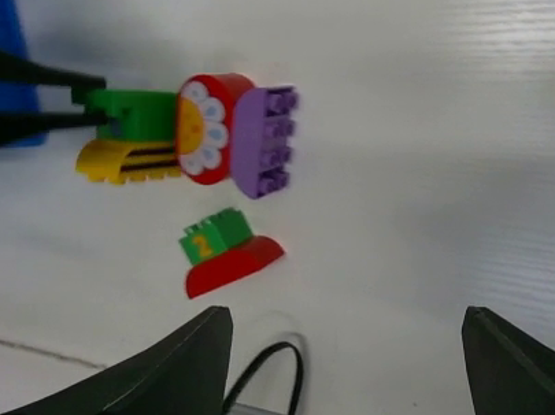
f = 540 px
**From the fingertips, how far forward (along the gripper axis) is the green brick seen at column 143, row 114? Round it. Use a full sentence.**
Projected onto the approach axis, the distance from the fingertips to the green brick seen at column 143, row 114 comes to 7 in.

**From the jaws, how far left or right is the green brick seen at column 143, row 114? Round it. Use a full sentence.**
The side-to-side move that centers the gripper on the green brick seen at column 143, row 114 is 4 in to the left.

